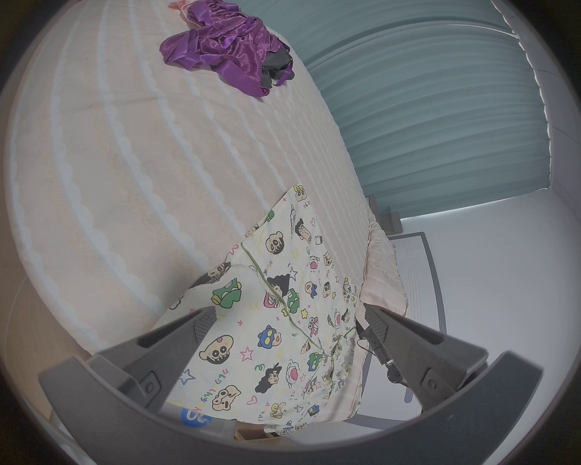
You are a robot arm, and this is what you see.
Input: Does the surface at (220, 172) lie farther from the camera than the surface at (398, 128)? Return a boolean.
Output: false
Input: What is the depth separation between the surface at (225, 153) and the surface at (417, 220), the farther of the two in cm?
Output: 113.2 centimetres
Input: The surface at (274, 358) — depth in cm?
Output: 23.0 centimetres
Input: Estimate the distance between the camera and the surface at (331, 214). Give it in cm.
Output: 53.5 centimetres
